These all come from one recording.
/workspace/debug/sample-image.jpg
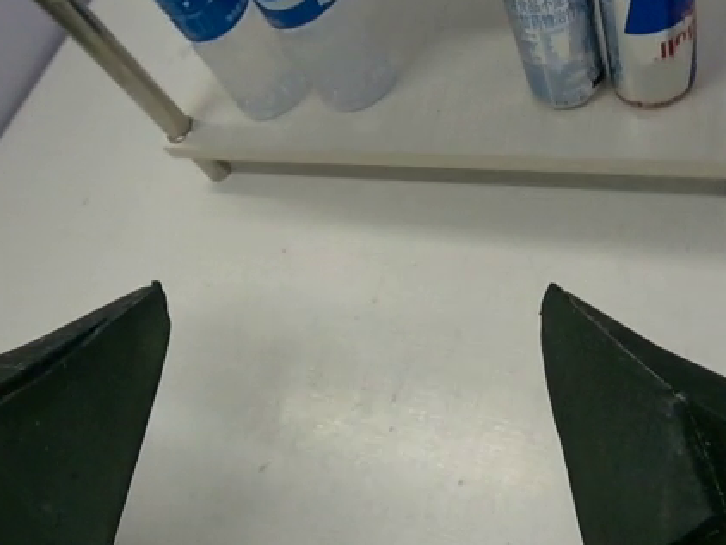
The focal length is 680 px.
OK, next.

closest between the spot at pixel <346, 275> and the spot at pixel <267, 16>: The spot at pixel <267, 16>
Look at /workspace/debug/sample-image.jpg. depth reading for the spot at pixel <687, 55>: 15.5 inches
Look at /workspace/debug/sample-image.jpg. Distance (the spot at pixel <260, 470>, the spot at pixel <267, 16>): 12.6 inches
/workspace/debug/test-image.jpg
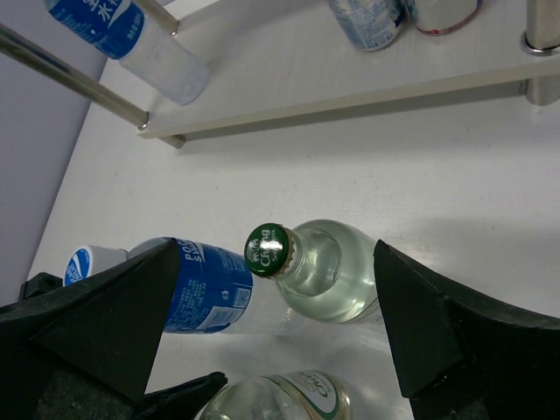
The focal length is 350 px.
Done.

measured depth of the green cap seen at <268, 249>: 6.5 inches
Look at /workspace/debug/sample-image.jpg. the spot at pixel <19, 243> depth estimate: 29.0 inches
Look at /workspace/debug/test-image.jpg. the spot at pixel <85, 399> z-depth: 3.3 inches
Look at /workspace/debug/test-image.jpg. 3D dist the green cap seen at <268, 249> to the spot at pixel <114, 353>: 3.2 inches
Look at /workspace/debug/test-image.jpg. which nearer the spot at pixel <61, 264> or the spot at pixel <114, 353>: The spot at pixel <114, 353>
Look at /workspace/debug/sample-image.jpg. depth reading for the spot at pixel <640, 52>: 15.2 inches
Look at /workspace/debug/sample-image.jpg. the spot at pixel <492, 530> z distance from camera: 16.4 inches
